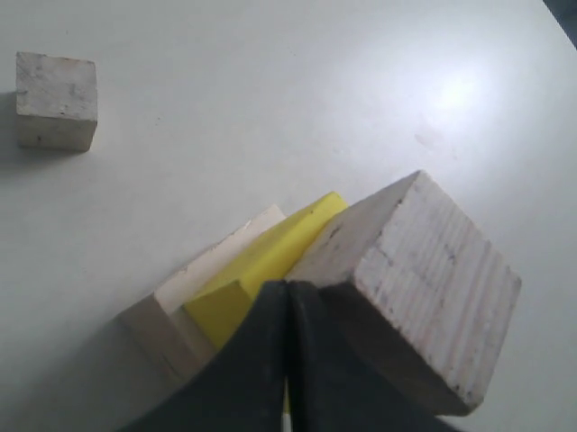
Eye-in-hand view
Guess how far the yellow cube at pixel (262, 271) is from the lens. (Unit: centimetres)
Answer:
15.4
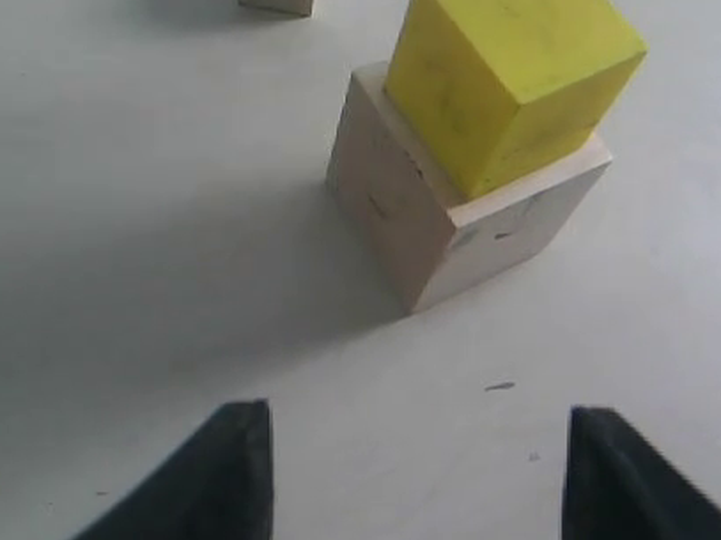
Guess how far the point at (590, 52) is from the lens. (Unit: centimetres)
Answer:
28.3
